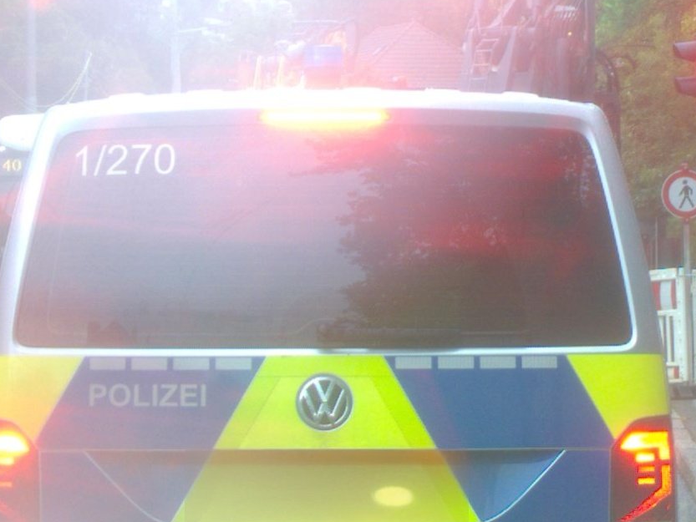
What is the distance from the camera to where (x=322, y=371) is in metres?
6.98

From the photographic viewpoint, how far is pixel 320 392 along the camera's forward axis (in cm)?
696

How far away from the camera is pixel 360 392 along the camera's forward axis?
6968 millimetres

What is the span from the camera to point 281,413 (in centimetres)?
699

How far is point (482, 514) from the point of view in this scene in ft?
23.1
